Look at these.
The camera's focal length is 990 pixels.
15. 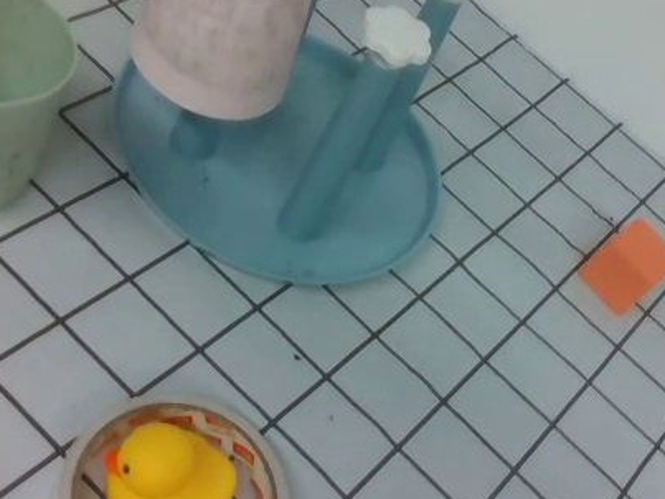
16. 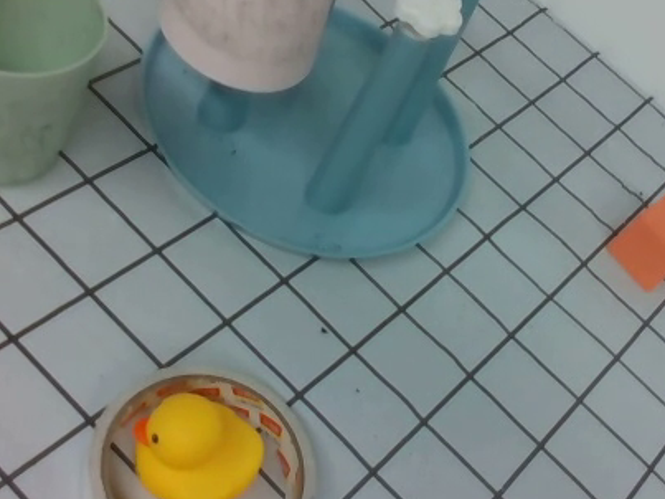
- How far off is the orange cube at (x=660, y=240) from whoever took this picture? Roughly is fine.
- 55 cm or so.
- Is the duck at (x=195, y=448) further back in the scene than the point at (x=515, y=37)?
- No
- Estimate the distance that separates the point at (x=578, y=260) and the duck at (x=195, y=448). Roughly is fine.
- I'd say 27 cm.
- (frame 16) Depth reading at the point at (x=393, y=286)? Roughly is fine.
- Depth: 51 cm.
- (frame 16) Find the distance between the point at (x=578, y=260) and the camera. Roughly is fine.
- Close to 56 cm.
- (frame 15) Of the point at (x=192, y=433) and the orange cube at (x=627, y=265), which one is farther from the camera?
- Looks like the orange cube at (x=627, y=265).
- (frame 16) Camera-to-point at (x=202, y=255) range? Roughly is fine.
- It's roughly 48 cm from the lens.
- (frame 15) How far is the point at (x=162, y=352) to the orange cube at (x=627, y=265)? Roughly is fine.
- Approximately 27 cm.
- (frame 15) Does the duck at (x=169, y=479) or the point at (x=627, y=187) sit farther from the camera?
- My answer is the point at (x=627, y=187).
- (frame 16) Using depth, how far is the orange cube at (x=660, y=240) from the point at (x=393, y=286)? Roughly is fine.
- roughly 16 cm
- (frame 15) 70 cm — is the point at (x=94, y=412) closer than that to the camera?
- Yes
